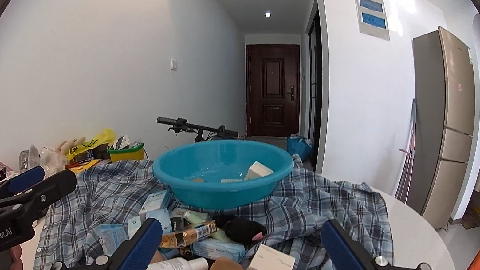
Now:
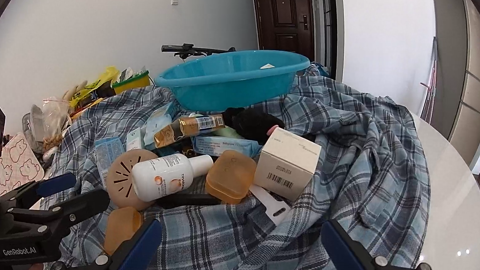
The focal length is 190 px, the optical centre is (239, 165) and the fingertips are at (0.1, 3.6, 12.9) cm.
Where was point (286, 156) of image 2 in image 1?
out of view
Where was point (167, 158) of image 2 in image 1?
[173, 262]
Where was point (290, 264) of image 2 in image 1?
out of view
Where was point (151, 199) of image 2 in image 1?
out of view
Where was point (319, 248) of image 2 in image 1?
out of view
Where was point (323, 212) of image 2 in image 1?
out of view
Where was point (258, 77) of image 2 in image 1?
[247, 188]
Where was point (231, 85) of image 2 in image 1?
[224, 192]
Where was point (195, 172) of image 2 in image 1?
out of view
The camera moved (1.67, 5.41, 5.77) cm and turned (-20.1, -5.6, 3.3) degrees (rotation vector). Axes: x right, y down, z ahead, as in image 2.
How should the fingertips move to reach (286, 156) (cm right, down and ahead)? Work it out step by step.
Same point in image 1: out of view, so can't triangulate
Estimated depth ≈ 16.2 cm
Right of the camera = (x - centre x) · depth / focal length = (286 - 239) · 16.2 / 190 = 4.0 cm
Down from the camera = (y - centre y) · depth / focal length = (156 - 165) · 16.2 / 190 = -0.8 cm
From the fingertips = (right, down, depth) - fingertips = (4.0, -0.8, 16.2) - (0.1, 3.6, 12.9) = (3.9, -4.4, 3.3) cm
Between the fingers? no
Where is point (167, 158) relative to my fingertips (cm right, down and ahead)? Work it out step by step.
Same point in image 1: (173, 262)
Lens distortion: too large to triangulate
Estimated depth ≈ 18.0 cm
Right of the camera ≈ -7.2 cm
Down from the camera ≈ -0.7 cm
From the fingertips = (right, down, depth) - fingertips = (-7.2, -0.7, 18.0) - (0.1, 3.6, 12.9) = (-7.3, -4.3, 5.1) cm
Between the fingers? no
